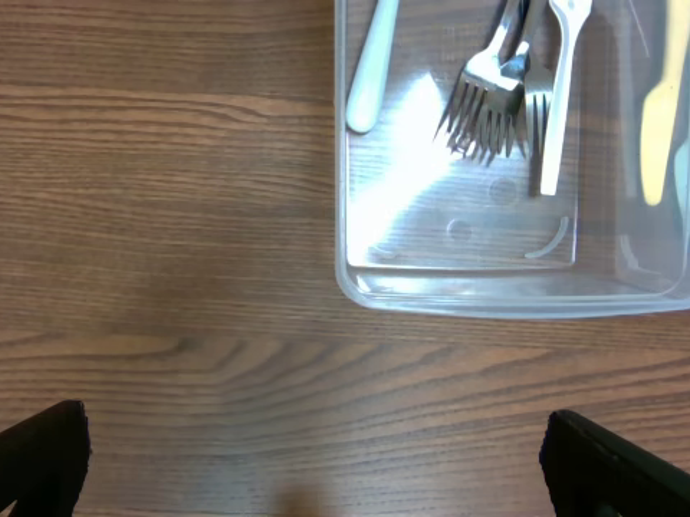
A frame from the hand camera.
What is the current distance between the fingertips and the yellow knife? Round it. The gap is 34 cm.
